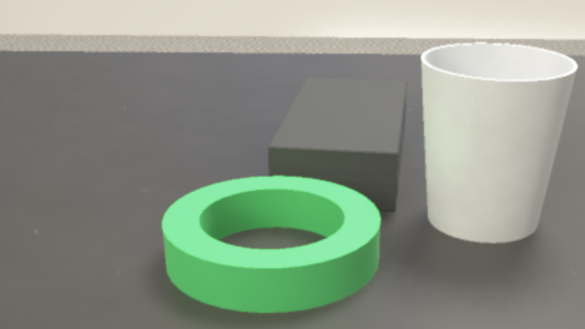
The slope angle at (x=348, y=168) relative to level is 90°.
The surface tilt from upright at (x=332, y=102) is 90°.
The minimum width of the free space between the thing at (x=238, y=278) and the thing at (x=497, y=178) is 4.0 centimeters.
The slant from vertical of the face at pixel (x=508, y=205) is 6°.
